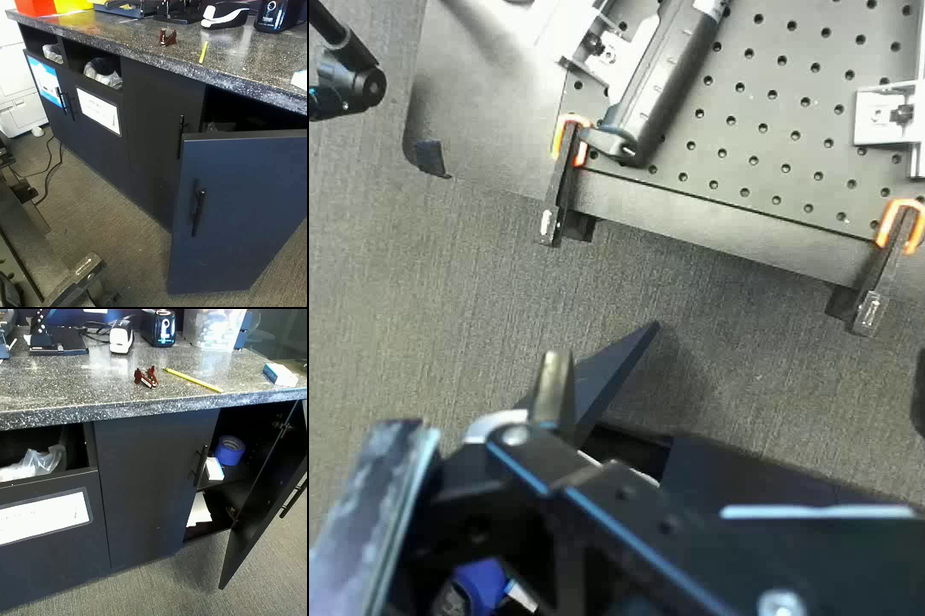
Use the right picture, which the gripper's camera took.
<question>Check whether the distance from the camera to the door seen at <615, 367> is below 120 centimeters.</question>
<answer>yes</answer>
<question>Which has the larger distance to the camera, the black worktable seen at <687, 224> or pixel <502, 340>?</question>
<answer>pixel <502, 340></answer>
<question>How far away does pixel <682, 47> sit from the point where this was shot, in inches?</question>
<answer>18.1 inches</answer>
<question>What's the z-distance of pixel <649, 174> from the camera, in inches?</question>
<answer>20.2 inches</answer>
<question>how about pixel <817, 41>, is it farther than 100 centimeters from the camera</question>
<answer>no</answer>
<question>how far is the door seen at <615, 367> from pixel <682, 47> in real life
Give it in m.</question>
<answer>0.507 meters</answer>
